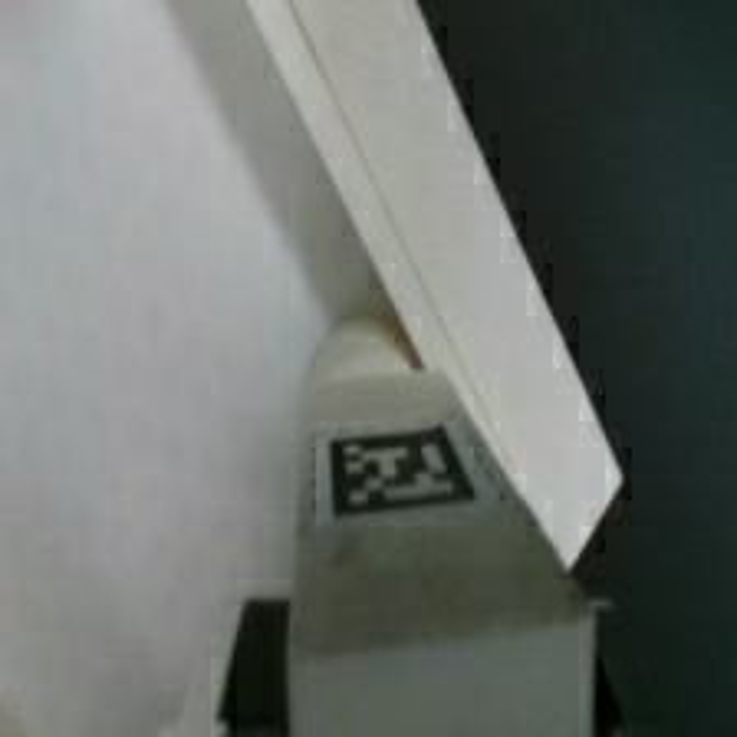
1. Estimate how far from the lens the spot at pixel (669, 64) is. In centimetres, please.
14.9 centimetres
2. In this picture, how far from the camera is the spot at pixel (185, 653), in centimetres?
15.0 centimetres
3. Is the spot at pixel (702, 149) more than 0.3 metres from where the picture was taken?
No
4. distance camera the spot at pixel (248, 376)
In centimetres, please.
14.3 centimetres
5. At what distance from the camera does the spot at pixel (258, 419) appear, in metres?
0.145 metres
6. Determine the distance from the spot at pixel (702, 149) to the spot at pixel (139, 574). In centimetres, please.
17.6 centimetres
